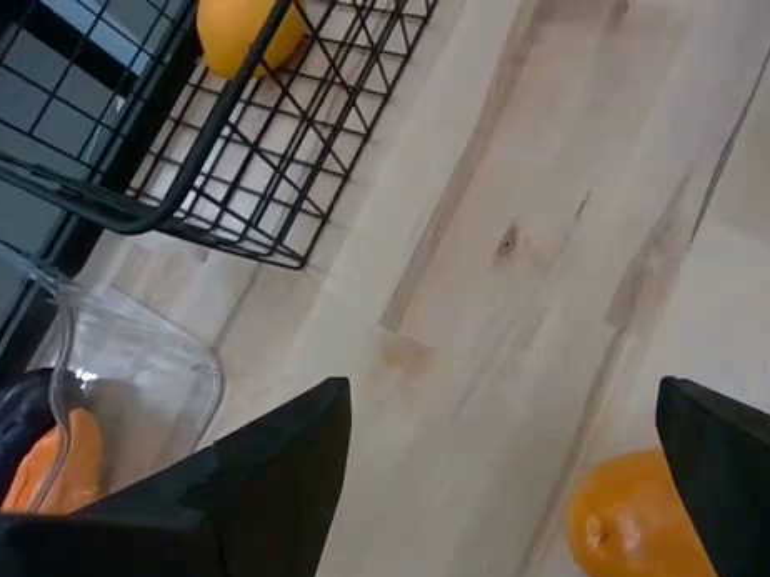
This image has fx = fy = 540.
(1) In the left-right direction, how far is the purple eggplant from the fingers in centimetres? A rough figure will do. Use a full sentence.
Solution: The left/right displacement of the purple eggplant relative to the tool tip is 26 cm left.
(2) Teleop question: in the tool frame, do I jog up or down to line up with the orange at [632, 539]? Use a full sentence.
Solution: In gripper coordinates, the vertical direction toward the orange at [632, 539] is down.
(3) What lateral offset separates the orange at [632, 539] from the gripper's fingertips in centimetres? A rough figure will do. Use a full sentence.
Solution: The horizontal offset in the image from the tool tip to the orange at [632, 539] is 5 cm right.
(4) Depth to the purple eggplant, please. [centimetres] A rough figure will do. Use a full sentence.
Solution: The range from the camera to the purple eggplant is 30 cm.
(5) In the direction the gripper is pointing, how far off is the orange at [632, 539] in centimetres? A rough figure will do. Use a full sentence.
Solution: Moving straight along its axis, the tool tip reaches the level of the orange at [632, 539] after 5 cm.
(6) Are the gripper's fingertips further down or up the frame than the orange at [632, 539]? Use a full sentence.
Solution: In the frame, the gripper's fingertips appear further up.
